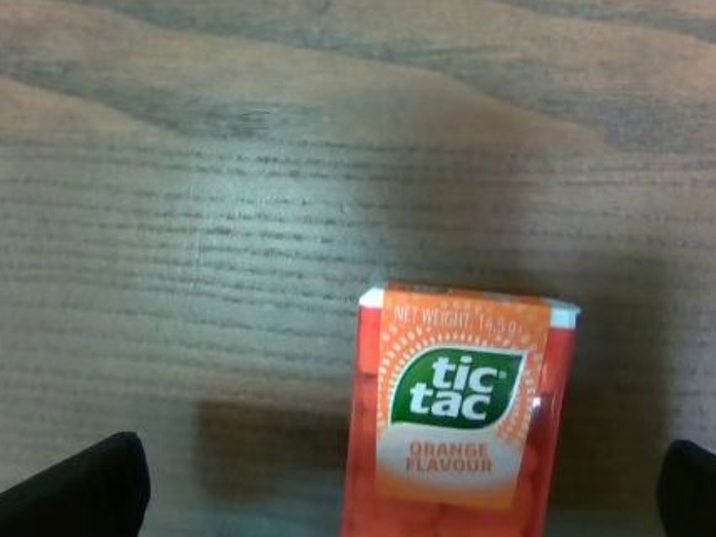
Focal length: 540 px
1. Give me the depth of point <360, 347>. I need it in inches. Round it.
About 4 in.
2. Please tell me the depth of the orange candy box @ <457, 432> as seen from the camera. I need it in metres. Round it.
The depth is 0.09 m.
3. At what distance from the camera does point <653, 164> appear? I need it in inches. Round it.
That's 4 in.
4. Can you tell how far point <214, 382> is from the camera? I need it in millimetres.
The depth is 112 mm.
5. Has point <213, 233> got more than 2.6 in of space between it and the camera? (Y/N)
Y.
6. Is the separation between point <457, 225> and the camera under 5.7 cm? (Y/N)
N.
